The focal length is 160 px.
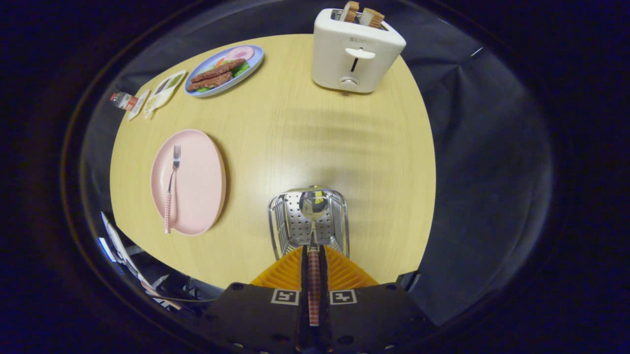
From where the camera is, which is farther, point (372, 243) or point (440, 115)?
point (440, 115)

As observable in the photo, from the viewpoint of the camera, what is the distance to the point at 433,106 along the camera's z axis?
536 mm

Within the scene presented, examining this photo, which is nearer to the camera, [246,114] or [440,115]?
[246,114]

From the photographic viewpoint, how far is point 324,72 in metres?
0.196

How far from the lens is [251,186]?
24.1 cm

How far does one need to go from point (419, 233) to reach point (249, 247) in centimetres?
32.2

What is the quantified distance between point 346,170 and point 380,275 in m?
0.246

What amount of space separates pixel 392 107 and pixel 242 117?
29.2 centimetres

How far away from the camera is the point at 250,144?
0.246m

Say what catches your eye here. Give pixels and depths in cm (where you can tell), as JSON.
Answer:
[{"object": "wire cutlery holder", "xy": [283, 221]}, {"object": "pink plate", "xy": [197, 182], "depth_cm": 23.1}, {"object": "fork", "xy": [167, 208]}, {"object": "spoon", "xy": [313, 231]}]

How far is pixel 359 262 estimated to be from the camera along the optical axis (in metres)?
0.242

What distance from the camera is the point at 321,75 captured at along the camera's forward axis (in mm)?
210

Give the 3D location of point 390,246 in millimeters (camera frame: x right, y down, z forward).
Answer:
(131, 140, 249)

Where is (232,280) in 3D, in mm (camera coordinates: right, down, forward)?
(-181, 239, 221)

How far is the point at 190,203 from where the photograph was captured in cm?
22.6

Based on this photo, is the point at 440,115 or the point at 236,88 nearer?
the point at 236,88

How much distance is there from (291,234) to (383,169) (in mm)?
195

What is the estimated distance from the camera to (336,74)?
0.194 metres
